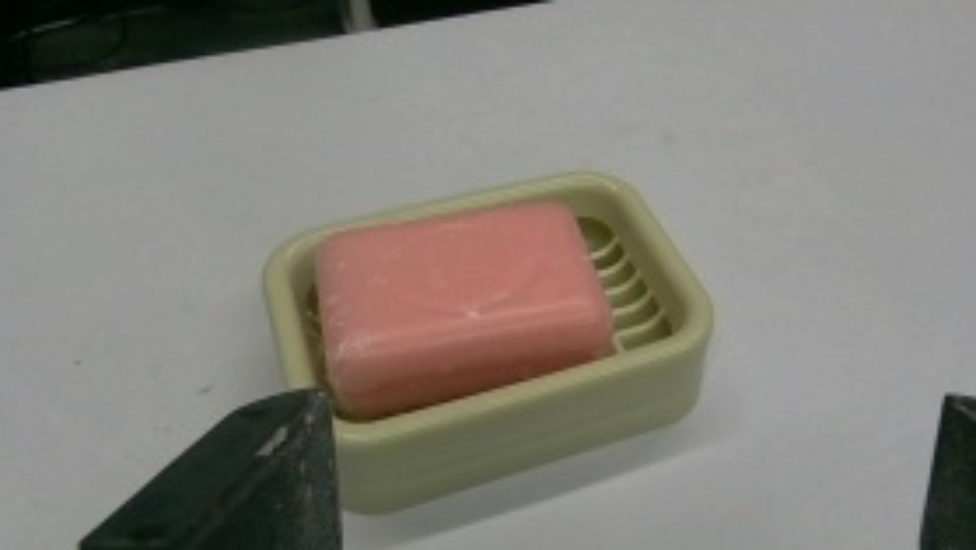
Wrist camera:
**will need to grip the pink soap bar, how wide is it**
7.5 cm

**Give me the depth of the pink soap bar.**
20.4 cm

